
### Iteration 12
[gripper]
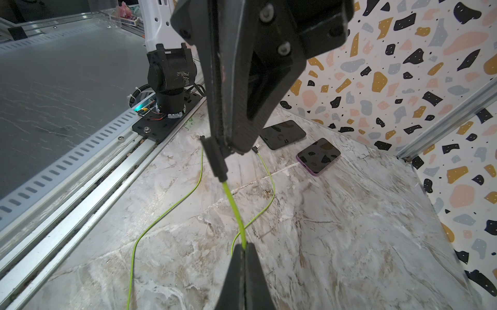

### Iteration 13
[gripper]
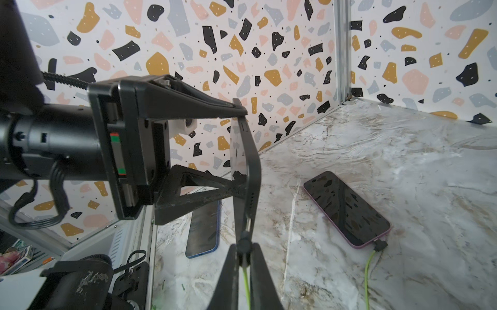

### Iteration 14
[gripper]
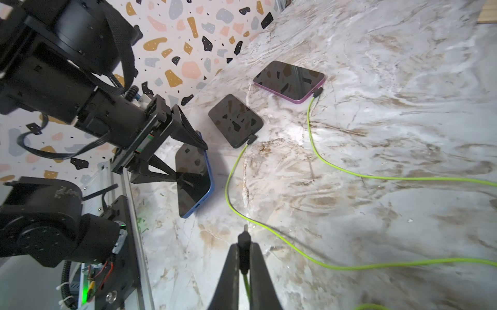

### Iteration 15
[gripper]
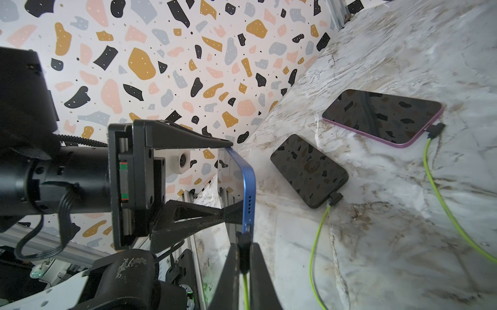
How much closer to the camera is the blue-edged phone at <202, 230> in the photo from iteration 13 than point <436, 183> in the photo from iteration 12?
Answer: 15.0 cm
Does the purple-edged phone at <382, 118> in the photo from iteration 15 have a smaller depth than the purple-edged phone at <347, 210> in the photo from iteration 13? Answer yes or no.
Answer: yes
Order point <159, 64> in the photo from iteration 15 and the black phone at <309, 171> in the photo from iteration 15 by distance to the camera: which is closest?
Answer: the black phone at <309, 171> in the photo from iteration 15
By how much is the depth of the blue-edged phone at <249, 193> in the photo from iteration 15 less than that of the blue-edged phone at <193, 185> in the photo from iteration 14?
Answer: 16.8 cm
